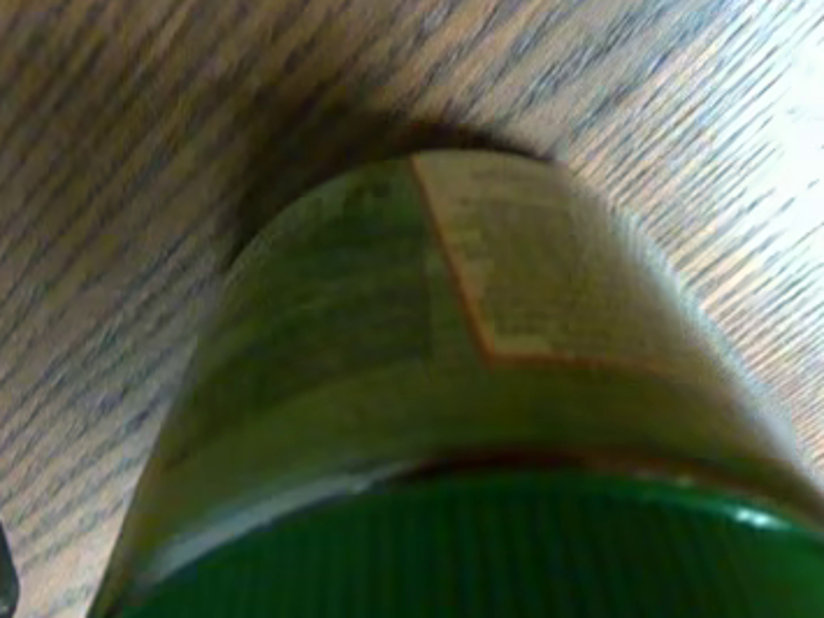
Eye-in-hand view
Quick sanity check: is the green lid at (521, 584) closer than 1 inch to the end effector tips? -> No
